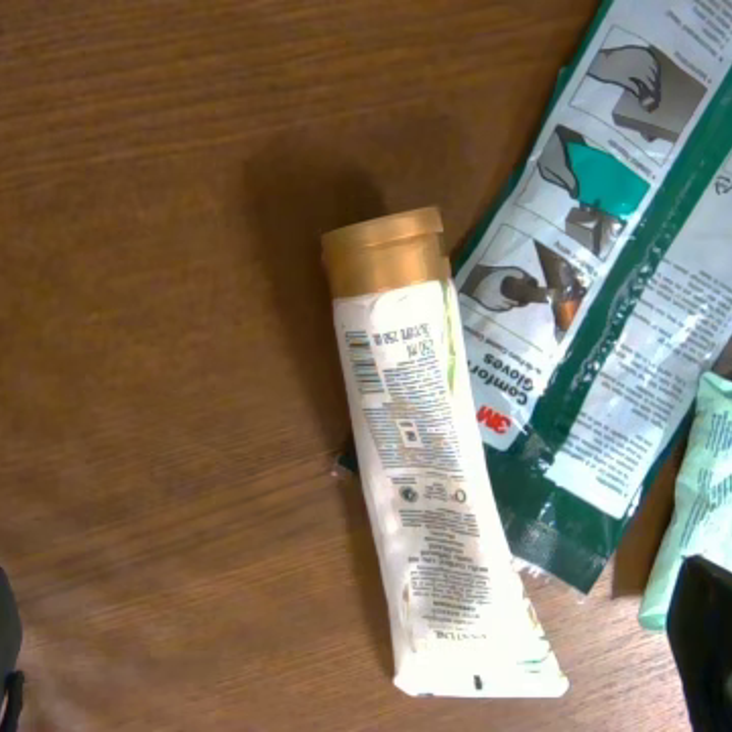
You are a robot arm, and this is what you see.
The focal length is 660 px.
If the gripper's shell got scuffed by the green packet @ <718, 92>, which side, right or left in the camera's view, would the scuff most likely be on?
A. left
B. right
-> B
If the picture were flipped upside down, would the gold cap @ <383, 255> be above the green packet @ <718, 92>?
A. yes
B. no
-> A
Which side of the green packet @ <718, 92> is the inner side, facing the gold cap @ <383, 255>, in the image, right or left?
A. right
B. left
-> B
